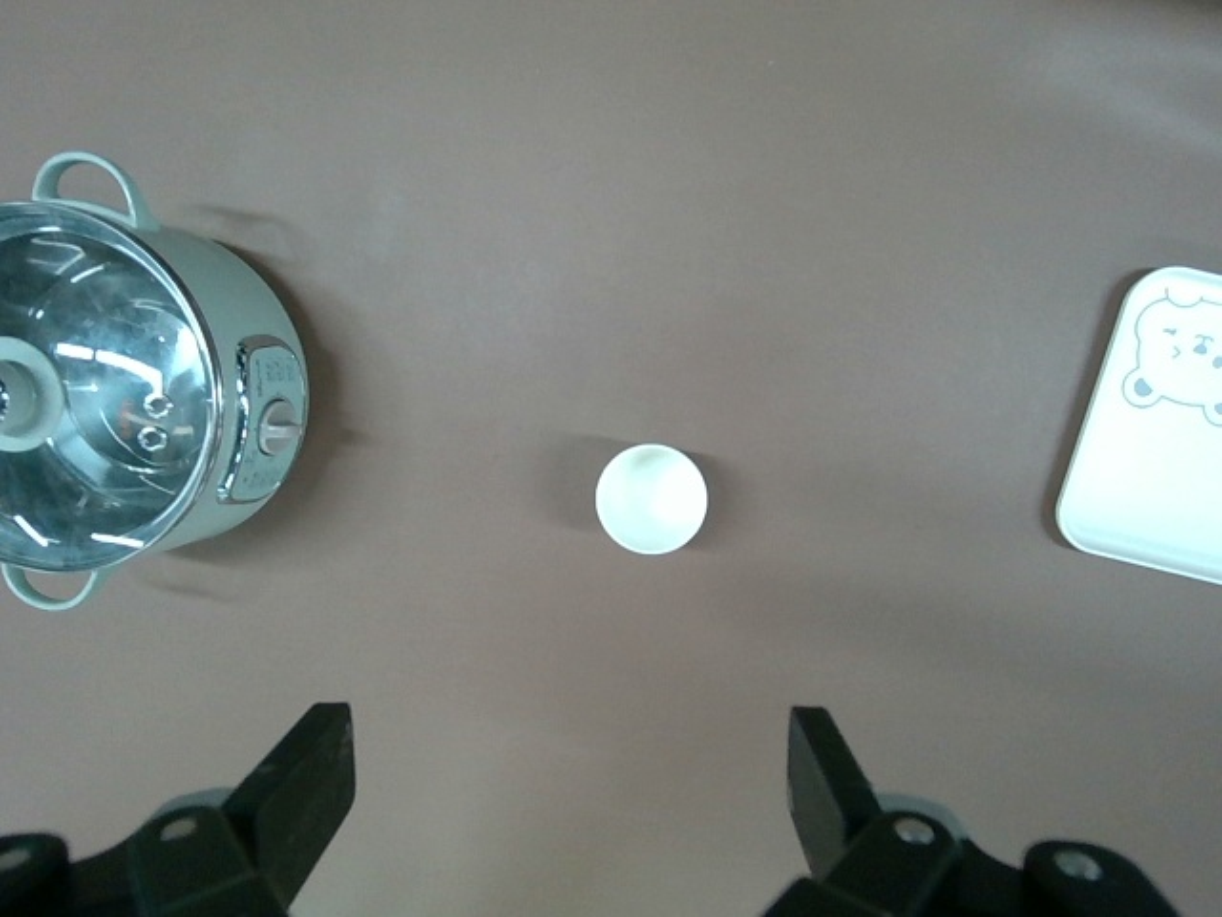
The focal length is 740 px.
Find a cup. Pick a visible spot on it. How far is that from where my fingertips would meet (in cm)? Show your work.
Where the fingertips would meet: pixel (570, 746), depth ≈ 16.4 cm
Cup: pixel (652, 497), depth ≈ 52.7 cm
Forward = object depth - fingertip depth = 52.7 - 16.4 = 36.3 cm
Right of the fingertips ≈ 3.5 cm
Down from the fingertips ≈ -4.0 cm
Total distance = sqrt(forward^2 + right^2 + down^2) = sqrt(36.3^2 + 3.5^2 + (-4.0)^2) = 36.7 cm
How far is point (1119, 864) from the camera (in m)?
0.097
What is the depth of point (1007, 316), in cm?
56.1
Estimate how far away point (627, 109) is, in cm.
56.1
